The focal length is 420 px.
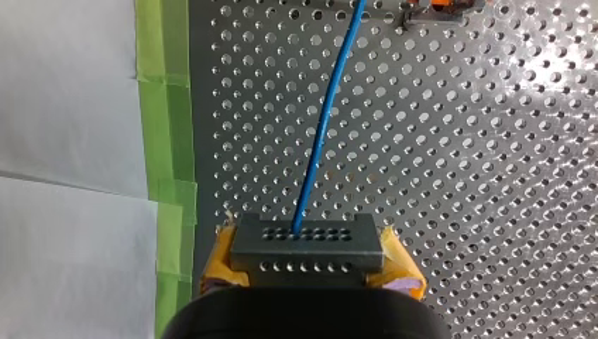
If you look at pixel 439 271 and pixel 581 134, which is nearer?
pixel 581 134

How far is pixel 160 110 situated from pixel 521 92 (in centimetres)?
32.3

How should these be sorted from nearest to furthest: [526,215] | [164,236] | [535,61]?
[535,61], [526,215], [164,236]

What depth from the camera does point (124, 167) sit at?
16.93 inches

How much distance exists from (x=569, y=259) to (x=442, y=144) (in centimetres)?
16.3

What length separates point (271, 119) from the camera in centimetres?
39.4

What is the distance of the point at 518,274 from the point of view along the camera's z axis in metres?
0.409

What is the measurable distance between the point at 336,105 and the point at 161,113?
16.7 cm

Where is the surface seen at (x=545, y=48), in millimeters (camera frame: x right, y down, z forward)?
(199, -108, 347)

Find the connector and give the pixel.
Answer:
[305, 240]

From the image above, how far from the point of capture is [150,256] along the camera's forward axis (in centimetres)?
46.0

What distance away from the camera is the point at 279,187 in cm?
41.3

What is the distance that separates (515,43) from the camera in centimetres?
34.9

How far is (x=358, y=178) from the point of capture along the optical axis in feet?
1.314

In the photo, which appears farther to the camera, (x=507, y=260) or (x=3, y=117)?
(x=3, y=117)

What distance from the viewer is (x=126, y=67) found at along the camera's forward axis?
0.398m

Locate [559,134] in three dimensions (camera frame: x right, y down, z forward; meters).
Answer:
(0.222, -0.040, 0.366)

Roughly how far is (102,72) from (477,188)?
36.6cm
